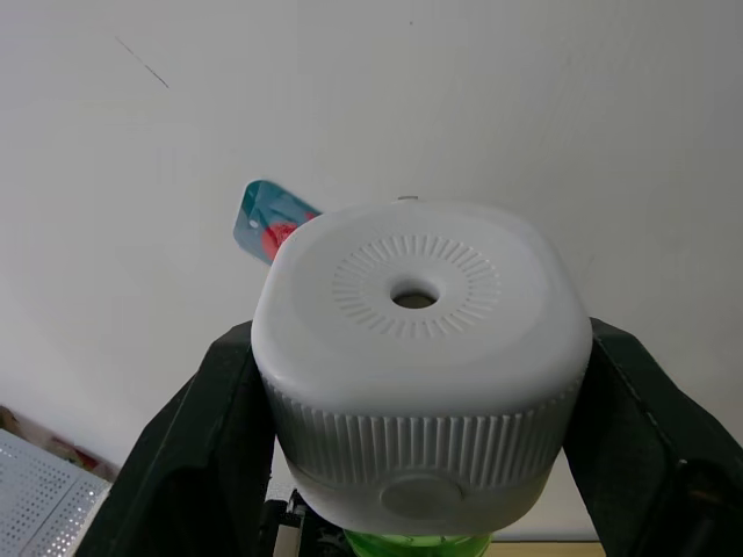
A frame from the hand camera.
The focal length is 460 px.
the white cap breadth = 4.9 cm
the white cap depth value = 6.4 cm
